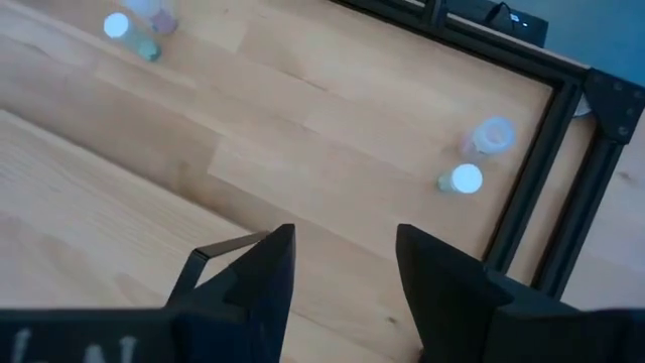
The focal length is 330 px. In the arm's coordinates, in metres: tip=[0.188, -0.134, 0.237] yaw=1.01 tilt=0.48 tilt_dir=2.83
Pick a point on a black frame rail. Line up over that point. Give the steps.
Black frame rail: at (615, 96)
Where the gripper would land: (360, 219)
Offset right in the picture ≈ 0.253 m
Offset up in the picture ≈ 0.122 m
Picture right, in the arm's axes = (cos(yaw), sin(yaw)) = (cos(1.01), sin(1.01)) = (0.532, 0.847)
Picture up, in the arm's axes = (-sin(yaw), cos(yaw)) = (-0.847, 0.532)
Move = offset right · picture right + offset up · picture up = 0.253 · (0.532, 0.847) + 0.122 · (-0.847, 0.532) = (0.031, 0.279) m
Target = tip + move = (0.188, -0.134) + (0.031, 0.279) = (0.219, 0.145) m
Distance to move = √(0.031² + 0.279²) = 0.281 m
Already lined up (within 0.02 m)? 0.281 ≥ 0.02, so no
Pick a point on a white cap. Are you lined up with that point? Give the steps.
White cap: at (117, 21)
Where the gripper would land: (360, 219)
Offset right in the picture ≈ -0.248 m
Offset up in the picture ≈ 0.203 m
Picture right, in the arm's axes = (cos(yaw), sin(yaw)) = (cos(1.01), sin(1.01)) = (0.532, 0.847)
Picture up, in the arm's axes = (-sin(yaw), cos(yaw)) = (-0.847, 0.532)
Move = offset right · picture right + offset up · picture up = -0.248 · (0.532, 0.847) + 0.203 · (-0.847, 0.532) = (-0.304, -0.102) m
Target = tip + move = (0.188, -0.134) + (-0.304, -0.102) = (-0.116, -0.236) m
Distance to move = √((-0.304)² + (-0.102)²) = 0.321 m
Lined up (within 0.02 m)? 0.321 ≥ 0.02, so no
